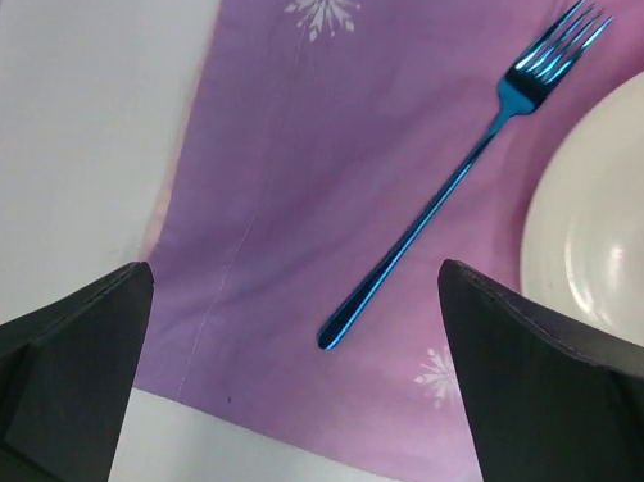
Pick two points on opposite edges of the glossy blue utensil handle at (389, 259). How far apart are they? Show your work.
Actual size ≈ 15.3 cm
Opposite edges: (320, 347), (504, 117)
Size in pixels = √((504 − 320)² + (347 − 117)²) = 295 px
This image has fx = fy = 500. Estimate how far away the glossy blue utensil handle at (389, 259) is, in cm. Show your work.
Depth = focal length × actual size ÷ size in pixels = 500 × 15.3 ÷ 295 = 25.9 cm
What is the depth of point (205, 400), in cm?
27.9
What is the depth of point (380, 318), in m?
0.266
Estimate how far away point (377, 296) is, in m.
0.266
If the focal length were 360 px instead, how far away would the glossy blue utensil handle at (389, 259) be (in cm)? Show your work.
Depth = focal length × actual size ÷ size in pixels = 360 × 15.3 ÷ 295 = 18.7 cm
